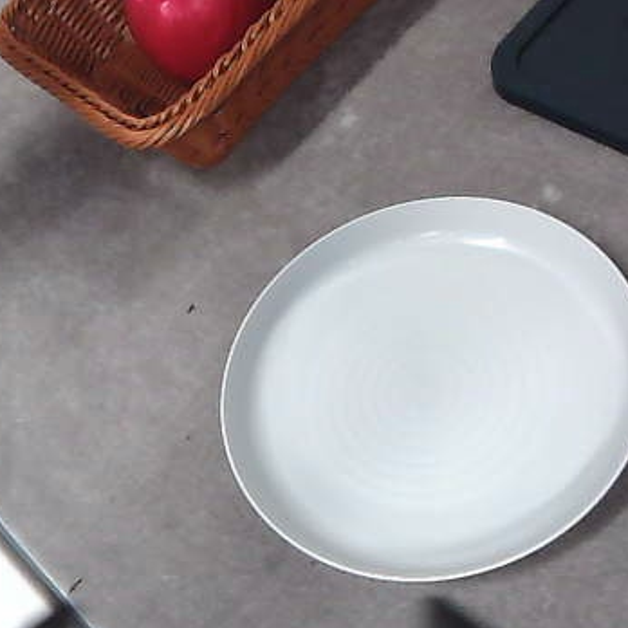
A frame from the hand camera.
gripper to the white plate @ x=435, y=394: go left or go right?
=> right
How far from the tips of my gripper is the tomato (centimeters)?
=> 41.3
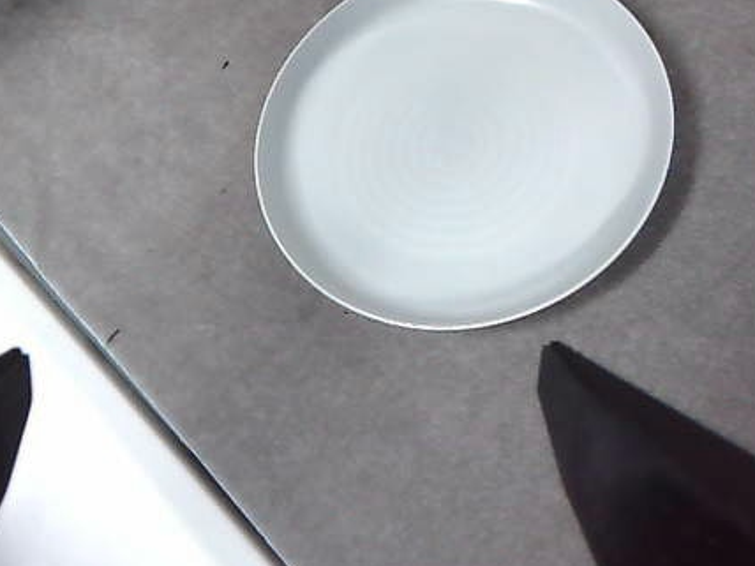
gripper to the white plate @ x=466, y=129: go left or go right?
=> right
